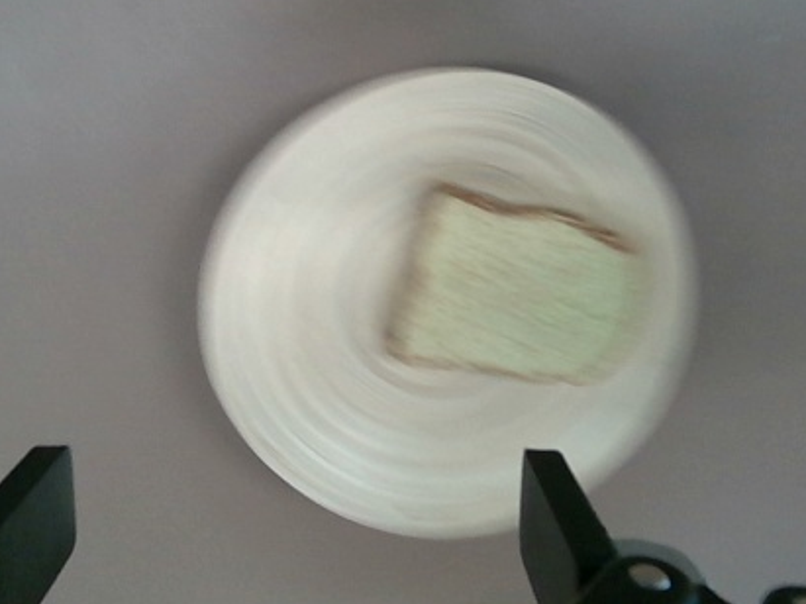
For this image, determine the depth of the plate at pixel (301,357).
A) 0.313 metres
B) 0.481 metres
Answer:
B
Quick check: width of the toast at pixel (516,312)?
A) 0.077 metres
B) 0.152 metres
C) 0.213 metres
D) 0.109 metres
Answer:
B
depth of the toast at pixel (516,312)
A) 0.902 metres
B) 0.475 metres
Answer:
B
Give me the direct distance from the plate at pixel (301,357) to the toast at pixel (516,312).
A) 0.064 metres
B) 0.138 metres
Answer:
B
